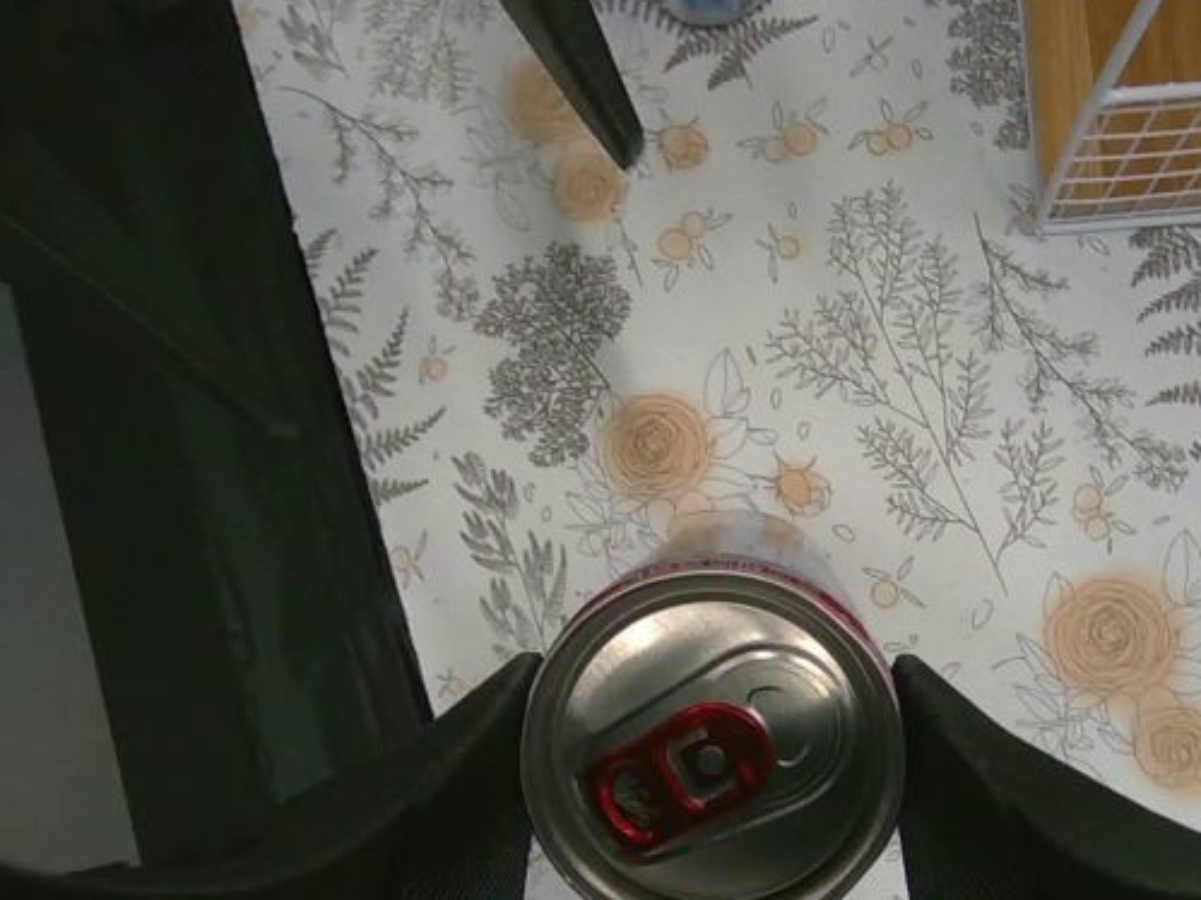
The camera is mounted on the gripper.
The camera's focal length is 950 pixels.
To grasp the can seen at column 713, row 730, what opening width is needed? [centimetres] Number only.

5.2

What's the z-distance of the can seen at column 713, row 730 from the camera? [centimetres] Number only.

12.3

